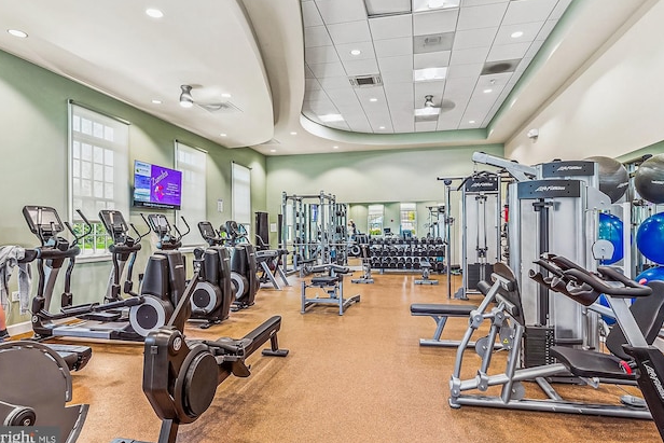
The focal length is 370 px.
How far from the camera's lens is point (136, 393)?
2630 mm

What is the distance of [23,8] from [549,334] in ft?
16.8

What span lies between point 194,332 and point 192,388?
8.28 feet

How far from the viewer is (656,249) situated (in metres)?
3.06

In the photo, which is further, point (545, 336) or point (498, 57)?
point (498, 57)

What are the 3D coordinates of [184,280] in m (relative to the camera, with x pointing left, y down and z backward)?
(1.55, 0.62, -3.91)

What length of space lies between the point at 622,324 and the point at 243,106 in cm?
570

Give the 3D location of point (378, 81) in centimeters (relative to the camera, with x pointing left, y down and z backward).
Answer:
(-80, -238, -631)

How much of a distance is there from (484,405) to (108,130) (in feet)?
19.6

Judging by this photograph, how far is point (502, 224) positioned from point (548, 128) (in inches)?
79.0

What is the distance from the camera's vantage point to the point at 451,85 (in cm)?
651

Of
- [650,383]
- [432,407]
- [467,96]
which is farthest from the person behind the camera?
[467,96]

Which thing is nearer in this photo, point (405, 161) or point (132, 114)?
point (132, 114)

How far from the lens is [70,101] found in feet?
16.2

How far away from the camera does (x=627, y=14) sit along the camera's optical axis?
12.7 ft

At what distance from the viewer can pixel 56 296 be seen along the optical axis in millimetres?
4731

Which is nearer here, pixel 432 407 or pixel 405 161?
pixel 432 407

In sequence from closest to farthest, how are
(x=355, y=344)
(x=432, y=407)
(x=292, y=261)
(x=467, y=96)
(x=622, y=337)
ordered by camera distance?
(x=622, y=337) → (x=432, y=407) → (x=355, y=344) → (x=467, y=96) → (x=292, y=261)

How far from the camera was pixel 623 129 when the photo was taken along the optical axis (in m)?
4.10

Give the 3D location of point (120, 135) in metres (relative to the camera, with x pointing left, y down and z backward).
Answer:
(3.33, -1.35, -5.83)

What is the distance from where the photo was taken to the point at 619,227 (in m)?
3.66

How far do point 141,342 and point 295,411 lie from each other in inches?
85.3

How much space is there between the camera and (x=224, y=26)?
3635 mm
